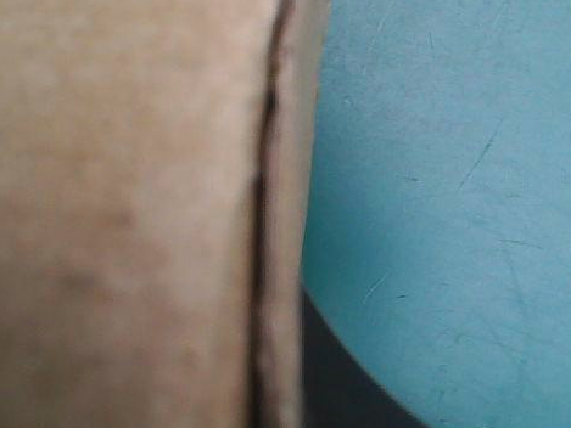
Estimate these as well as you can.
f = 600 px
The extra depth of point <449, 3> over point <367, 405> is two hundred two millimetres.
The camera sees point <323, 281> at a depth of two hundred ninety-five millimetres.
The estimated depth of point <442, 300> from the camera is two hundred ninety millimetres.
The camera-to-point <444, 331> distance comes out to two hundred ninety-one millimetres.
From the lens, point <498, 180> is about two hundred eighty-four millimetres away.
